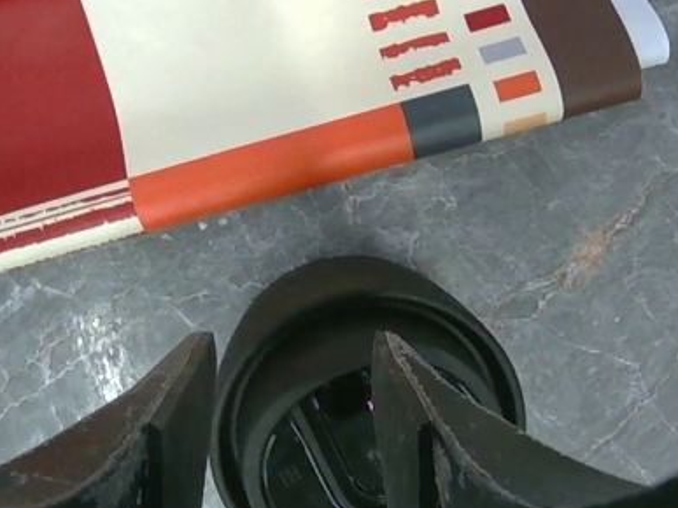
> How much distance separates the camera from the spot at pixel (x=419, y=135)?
22.5 centimeters
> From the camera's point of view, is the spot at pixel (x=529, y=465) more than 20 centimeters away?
no
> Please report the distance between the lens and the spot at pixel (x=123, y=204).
22.1 centimeters
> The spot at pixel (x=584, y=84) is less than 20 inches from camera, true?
yes
